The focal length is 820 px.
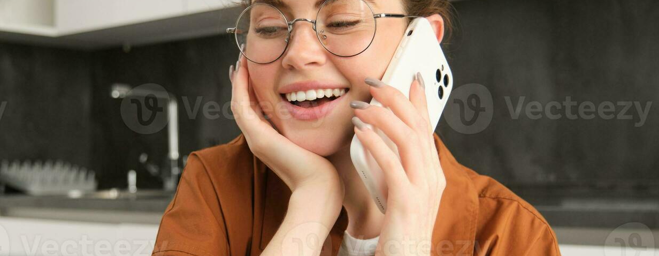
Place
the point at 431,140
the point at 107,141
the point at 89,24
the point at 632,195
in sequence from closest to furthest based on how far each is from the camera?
the point at 431,140 < the point at 632,195 < the point at 89,24 < the point at 107,141

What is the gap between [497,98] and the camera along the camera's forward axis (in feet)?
7.56

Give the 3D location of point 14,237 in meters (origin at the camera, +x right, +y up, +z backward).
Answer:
(-0.96, -0.34, -2.46)

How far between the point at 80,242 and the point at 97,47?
107cm

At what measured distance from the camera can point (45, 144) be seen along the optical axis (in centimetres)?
303

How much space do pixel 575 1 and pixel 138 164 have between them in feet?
5.44

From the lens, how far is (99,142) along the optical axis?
3158 mm

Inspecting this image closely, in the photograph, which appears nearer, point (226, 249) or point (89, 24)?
point (226, 249)

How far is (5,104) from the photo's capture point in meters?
2.91

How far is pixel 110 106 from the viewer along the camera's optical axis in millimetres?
3119

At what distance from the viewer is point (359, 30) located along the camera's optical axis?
1.03 meters

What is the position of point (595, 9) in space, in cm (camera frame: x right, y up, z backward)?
(68, 30, -216)

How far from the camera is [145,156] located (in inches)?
118

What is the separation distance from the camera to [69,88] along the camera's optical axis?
3.13 m

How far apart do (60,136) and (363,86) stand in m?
2.32

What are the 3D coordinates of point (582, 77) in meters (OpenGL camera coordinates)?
(0.65, 0.13, -2.18)

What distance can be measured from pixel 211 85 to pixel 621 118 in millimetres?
1353

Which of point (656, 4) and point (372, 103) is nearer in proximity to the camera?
point (372, 103)

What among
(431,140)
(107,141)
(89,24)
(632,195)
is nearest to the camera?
(431,140)

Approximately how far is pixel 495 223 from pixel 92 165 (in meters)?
2.44

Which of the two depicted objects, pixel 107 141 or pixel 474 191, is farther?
pixel 107 141

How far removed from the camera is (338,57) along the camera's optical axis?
3.36 feet

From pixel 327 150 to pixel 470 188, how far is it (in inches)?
7.5
